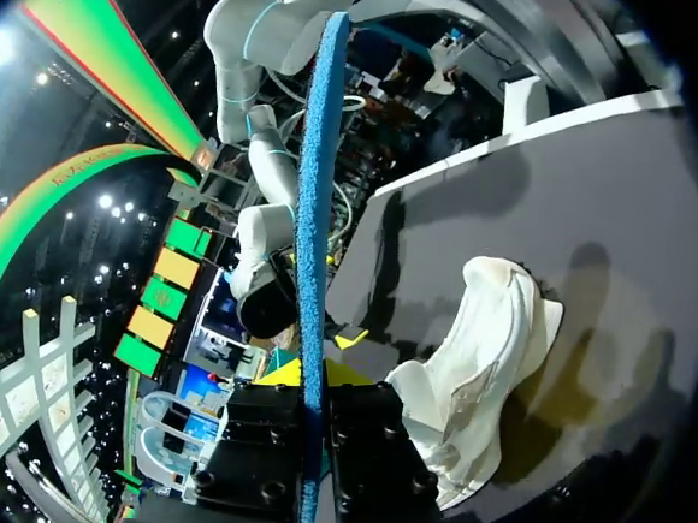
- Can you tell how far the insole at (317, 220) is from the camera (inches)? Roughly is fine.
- Roughly 3 inches.
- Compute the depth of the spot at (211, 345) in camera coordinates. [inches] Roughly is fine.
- Roughly 224 inches.
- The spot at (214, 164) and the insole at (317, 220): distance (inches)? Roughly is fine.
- Roughly 93 inches.
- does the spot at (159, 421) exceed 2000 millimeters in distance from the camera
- Yes.
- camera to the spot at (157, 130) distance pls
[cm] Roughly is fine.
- Roughly 372 centimeters.
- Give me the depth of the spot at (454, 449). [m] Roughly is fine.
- Roughly 0.16 meters.
